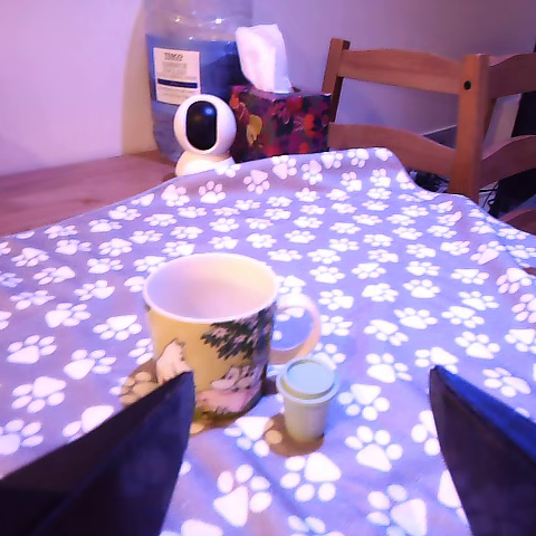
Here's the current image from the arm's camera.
Side to side, the width of the cup at <212, 304> is about 9.7 cm.
Seen from the camera, of the cup at <212, 304> and the paw-print cloth at <421, 281> the further one is the paw-print cloth.
Between the paw-print cloth at <421, 281> and the cup at <212, 304>, the distance is 22.2 cm.
